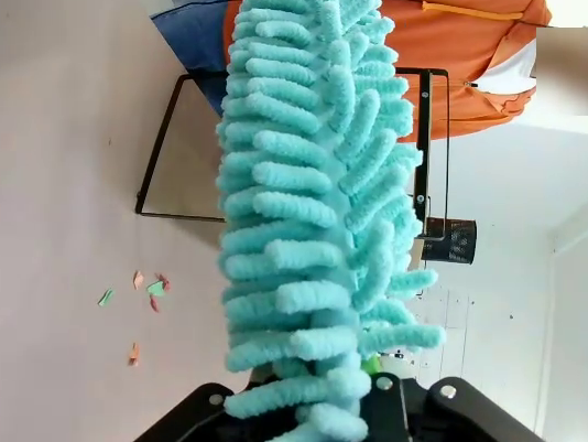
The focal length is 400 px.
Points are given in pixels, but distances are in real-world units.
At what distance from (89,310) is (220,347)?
355 millimetres

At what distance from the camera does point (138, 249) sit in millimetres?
485

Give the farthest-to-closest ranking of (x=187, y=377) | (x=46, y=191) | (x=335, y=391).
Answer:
(x=187, y=377), (x=46, y=191), (x=335, y=391)

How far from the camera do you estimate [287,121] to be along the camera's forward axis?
0.11 metres

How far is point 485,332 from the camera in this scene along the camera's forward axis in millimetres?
3493

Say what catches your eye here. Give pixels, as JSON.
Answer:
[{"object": "turquoise duster", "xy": [309, 200]}]

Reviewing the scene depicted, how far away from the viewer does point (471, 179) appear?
10.438 ft

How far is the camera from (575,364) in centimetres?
257.6

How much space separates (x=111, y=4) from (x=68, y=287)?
1.057ft

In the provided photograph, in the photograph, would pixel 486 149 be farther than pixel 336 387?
Yes

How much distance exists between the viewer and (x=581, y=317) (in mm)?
2644

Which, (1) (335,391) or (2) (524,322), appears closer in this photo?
(1) (335,391)

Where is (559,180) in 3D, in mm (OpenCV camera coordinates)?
(2169, -363, 2743)

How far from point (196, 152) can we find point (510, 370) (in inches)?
149.00

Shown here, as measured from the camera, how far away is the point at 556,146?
7.931ft

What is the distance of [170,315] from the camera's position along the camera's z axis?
55.7 centimetres

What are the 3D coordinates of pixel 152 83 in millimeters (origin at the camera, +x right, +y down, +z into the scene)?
(-191, -185, 490)

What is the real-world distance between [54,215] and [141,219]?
14.6 cm
